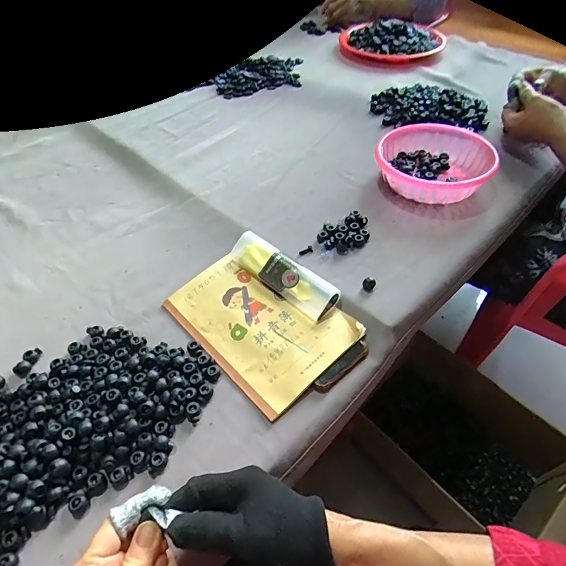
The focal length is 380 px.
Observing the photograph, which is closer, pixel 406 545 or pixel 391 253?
pixel 406 545

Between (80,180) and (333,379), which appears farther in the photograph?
(80,180)

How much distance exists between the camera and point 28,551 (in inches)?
12.47

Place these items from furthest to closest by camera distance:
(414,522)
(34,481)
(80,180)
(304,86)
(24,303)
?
(304,86)
(414,522)
(80,180)
(24,303)
(34,481)

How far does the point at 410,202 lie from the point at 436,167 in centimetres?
8.9

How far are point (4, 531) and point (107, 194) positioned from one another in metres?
0.495

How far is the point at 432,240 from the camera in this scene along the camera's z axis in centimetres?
51.7

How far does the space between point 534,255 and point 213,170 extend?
550 millimetres

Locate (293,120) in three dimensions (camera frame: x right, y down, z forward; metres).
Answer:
(0.020, -0.323, 0.763)

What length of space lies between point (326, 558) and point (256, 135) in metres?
0.676

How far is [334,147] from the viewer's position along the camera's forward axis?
663 millimetres

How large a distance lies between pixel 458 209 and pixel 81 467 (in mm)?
558

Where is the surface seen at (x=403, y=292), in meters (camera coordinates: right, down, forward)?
(0.142, 0.011, 0.453)

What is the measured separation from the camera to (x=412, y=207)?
0.565m

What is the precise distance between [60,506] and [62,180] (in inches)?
21.95

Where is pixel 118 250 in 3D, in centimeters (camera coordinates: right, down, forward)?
(-24.1, -4.7, 56.1)

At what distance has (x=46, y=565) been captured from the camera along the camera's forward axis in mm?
310

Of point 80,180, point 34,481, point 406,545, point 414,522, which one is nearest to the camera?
point 406,545

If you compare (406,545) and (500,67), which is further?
(500,67)

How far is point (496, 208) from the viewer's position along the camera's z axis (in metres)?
0.553

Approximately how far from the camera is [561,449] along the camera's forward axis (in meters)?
0.691

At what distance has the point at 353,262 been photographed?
497 mm

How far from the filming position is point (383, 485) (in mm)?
785
